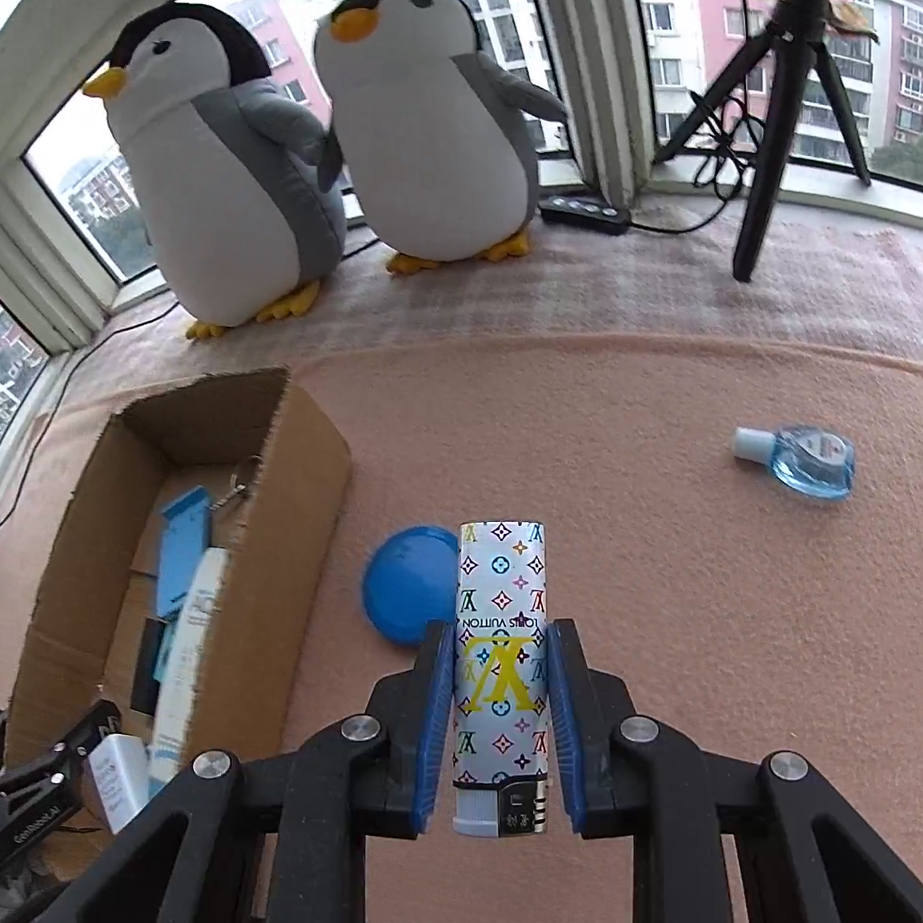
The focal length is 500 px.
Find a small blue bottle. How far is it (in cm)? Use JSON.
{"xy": [809, 459], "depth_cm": 17.4}
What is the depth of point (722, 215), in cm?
29.1
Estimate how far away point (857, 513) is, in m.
0.173
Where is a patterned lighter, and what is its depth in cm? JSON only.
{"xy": [498, 683], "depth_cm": 10.9}
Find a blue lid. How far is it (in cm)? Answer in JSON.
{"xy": [409, 581], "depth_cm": 19.5}
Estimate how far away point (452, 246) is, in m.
0.299
